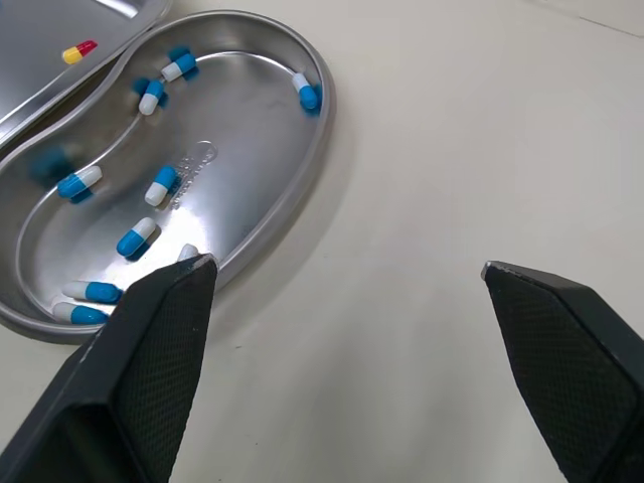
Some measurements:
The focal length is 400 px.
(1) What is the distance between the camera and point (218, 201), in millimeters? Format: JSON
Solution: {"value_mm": 183}
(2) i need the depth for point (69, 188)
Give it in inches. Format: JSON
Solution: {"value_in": 7.1}
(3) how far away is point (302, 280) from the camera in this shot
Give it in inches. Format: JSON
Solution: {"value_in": 6.6}
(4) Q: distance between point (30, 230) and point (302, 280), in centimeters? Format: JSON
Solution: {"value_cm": 12.4}
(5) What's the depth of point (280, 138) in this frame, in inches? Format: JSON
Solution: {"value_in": 7.8}
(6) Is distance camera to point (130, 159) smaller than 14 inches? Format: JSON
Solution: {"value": true}
